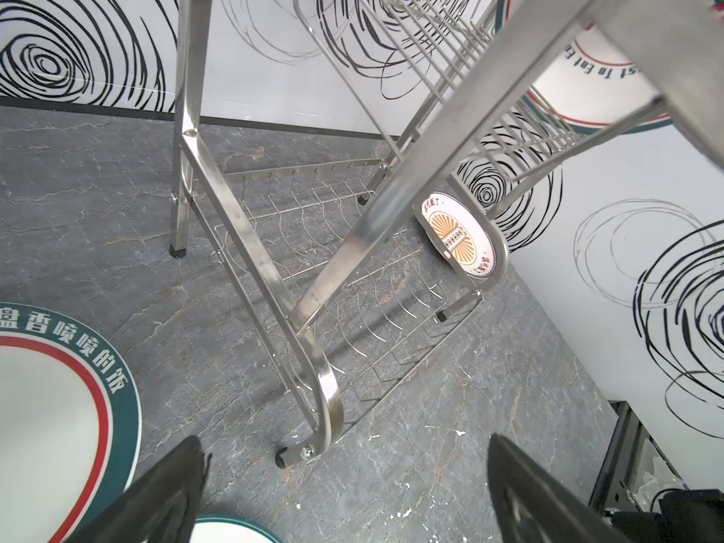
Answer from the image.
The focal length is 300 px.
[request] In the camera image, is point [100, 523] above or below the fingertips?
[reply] below
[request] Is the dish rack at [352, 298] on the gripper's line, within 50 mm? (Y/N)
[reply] N
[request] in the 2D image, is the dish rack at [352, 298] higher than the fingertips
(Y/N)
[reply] Y
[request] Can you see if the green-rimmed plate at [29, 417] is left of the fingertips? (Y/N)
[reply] Y
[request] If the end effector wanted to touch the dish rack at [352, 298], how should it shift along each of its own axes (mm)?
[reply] right by 10, down by 127, forward by 300
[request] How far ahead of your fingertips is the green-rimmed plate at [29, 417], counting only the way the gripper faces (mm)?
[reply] 90
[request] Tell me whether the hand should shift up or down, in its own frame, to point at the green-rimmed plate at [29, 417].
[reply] down
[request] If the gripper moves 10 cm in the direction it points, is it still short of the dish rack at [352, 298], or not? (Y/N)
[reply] Y
